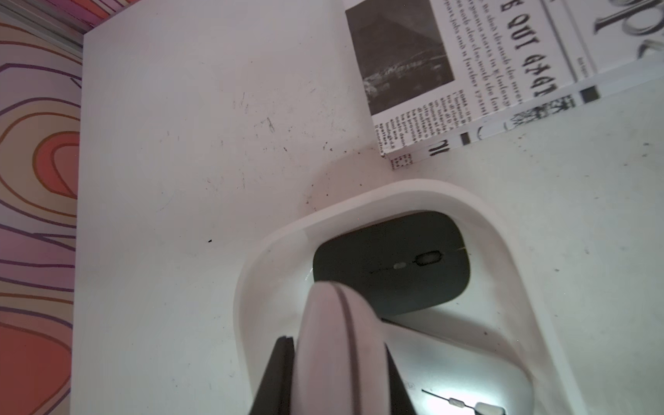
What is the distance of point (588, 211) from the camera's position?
0.483ft

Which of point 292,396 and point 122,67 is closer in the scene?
point 292,396

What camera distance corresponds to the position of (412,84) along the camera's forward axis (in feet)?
0.525

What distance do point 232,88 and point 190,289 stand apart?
0.650 feet

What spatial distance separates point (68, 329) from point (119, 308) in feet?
0.459

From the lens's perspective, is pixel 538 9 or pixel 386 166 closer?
pixel 538 9

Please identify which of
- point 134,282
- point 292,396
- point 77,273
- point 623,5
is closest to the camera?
point 292,396

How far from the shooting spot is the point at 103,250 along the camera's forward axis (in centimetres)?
33.4

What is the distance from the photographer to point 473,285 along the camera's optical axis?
0.166 meters

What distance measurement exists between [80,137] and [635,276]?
1.927 feet

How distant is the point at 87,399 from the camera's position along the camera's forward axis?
32.1 cm

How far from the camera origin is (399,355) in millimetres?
162

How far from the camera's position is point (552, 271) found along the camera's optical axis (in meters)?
0.152

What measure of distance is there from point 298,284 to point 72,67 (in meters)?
0.489

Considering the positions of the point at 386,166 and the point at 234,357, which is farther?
the point at 234,357

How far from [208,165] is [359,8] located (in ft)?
0.648

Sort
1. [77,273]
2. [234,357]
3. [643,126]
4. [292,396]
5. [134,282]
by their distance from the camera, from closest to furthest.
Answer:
[292,396] → [643,126] → [234,357] → [134,282] → [77,273]

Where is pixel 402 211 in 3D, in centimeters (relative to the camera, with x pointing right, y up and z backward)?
(4.7, -0.3, -16.9)

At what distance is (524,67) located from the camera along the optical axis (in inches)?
5.29

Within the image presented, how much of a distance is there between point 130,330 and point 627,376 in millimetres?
424

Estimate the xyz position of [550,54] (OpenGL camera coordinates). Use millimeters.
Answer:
(116, 76, -130)

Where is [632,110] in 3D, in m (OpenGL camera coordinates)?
(0.180, 0.055, -0.143)

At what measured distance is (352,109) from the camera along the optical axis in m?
0.217
